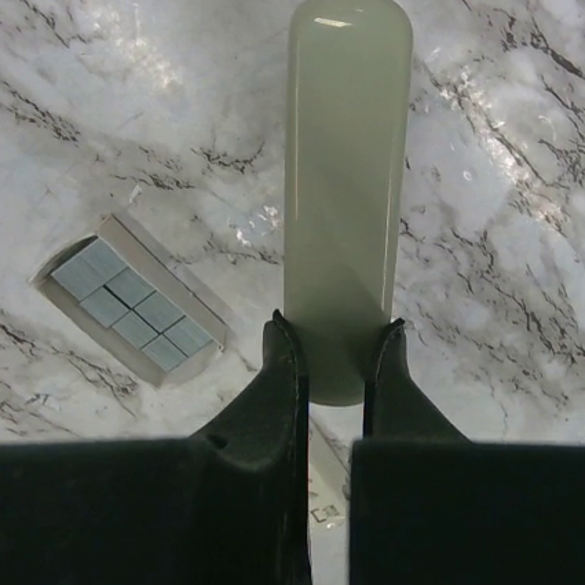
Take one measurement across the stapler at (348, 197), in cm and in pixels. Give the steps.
Real size ≈ 2.7 cm
Endpoints: (284, 194), (400, 200)
Apparent size = √((400 - 284)² + (200 - 194)²) = 116 px
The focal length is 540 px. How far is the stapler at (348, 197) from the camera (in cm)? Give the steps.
Depth = focal length × real size / apparent size = 540 × 2.7 / 116 = 12.6 cm
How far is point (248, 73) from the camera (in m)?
0.154
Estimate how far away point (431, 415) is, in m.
0.086
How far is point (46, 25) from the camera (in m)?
0.146
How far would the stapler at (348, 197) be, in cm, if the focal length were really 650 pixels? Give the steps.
Depth = focal length × real size / apparent size = 650 × 2.7 / 116 = 15.1 cm
